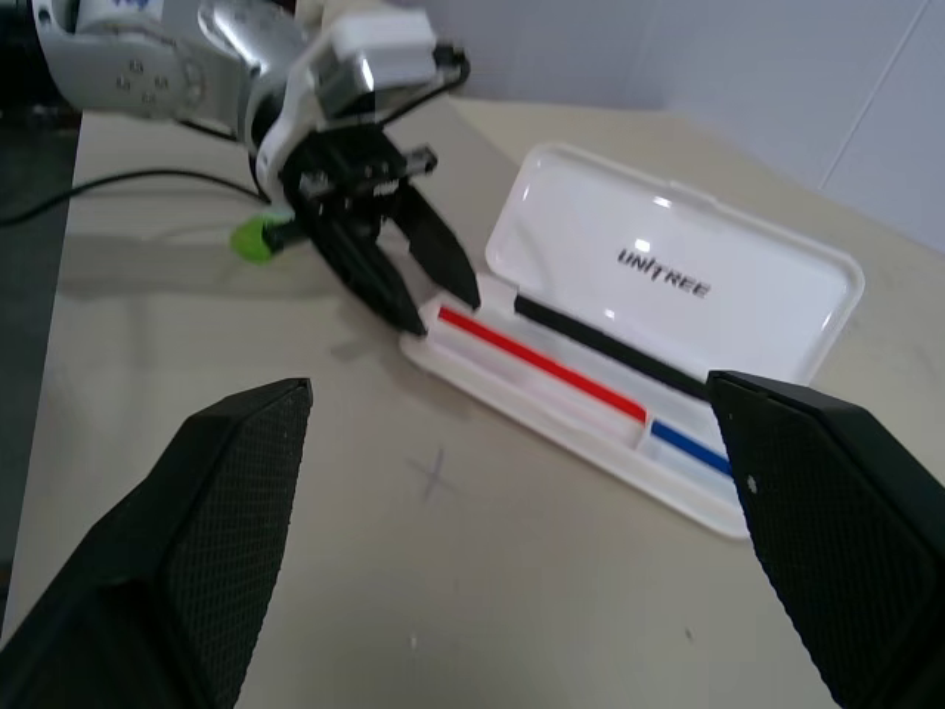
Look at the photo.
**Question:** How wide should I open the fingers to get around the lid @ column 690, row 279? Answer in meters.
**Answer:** 0.095 meters

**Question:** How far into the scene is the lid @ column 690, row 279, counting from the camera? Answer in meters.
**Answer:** 0.339 meters

